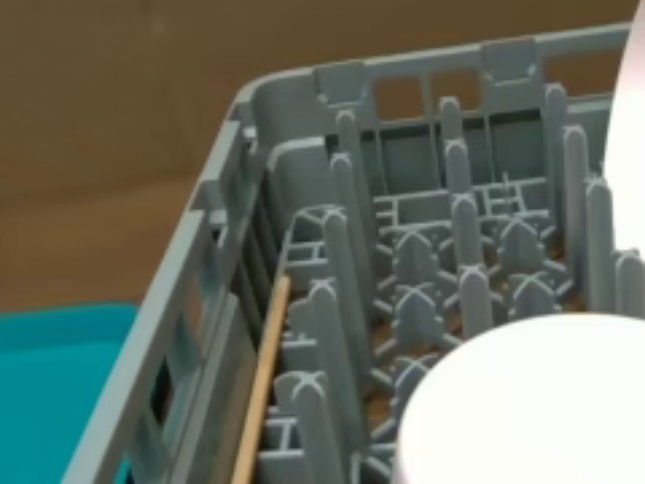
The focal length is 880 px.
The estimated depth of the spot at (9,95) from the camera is 61.3 cm.
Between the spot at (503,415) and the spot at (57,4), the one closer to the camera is the spot at (503,415).
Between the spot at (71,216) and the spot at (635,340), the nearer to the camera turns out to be the spot at (635,340).
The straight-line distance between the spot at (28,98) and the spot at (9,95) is 1.3 cm.
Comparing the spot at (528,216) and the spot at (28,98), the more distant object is the spot at (28,98).
